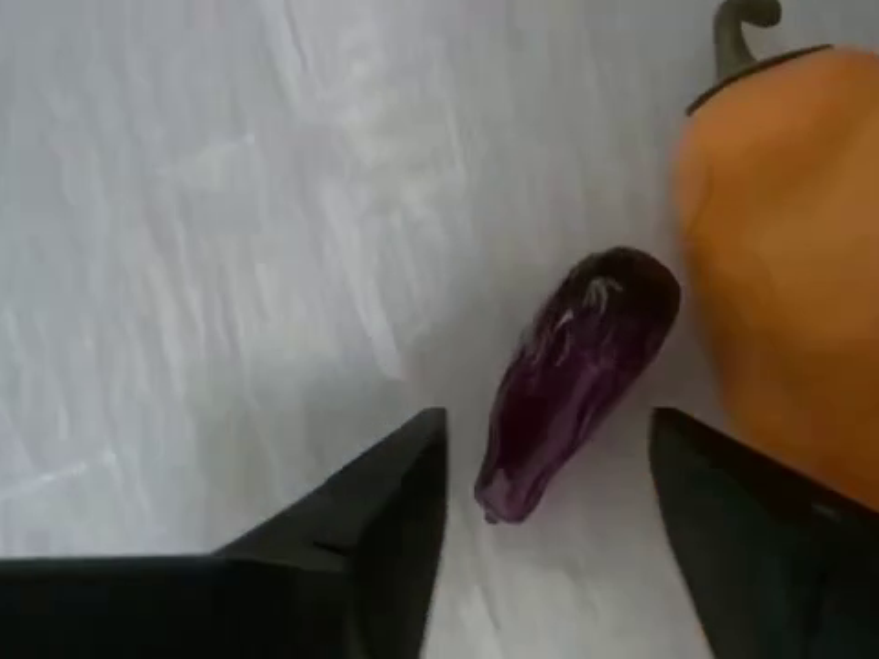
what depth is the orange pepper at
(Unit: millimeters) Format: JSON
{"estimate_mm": 84}
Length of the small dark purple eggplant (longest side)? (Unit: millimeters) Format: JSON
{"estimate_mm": 51}
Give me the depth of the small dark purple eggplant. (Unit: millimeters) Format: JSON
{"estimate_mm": 96}
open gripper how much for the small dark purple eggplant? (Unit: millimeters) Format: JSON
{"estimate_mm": 19}
